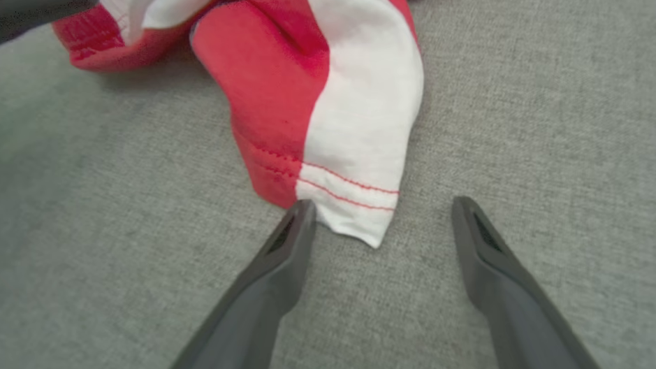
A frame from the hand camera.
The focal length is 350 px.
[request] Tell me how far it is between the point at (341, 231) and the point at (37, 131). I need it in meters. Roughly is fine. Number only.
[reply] 0.16
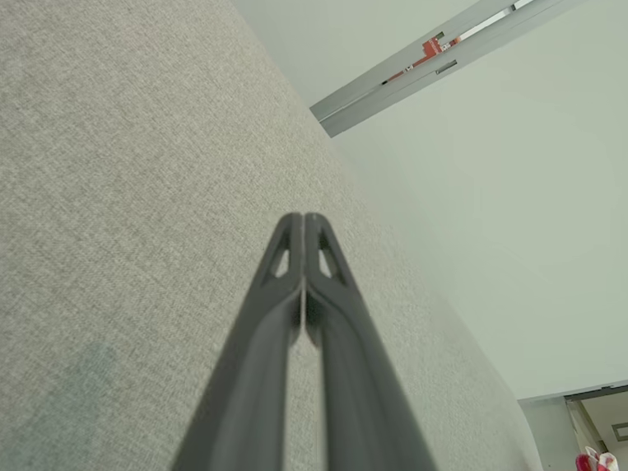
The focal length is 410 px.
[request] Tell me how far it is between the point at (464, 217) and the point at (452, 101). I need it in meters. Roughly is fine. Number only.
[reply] 0.25
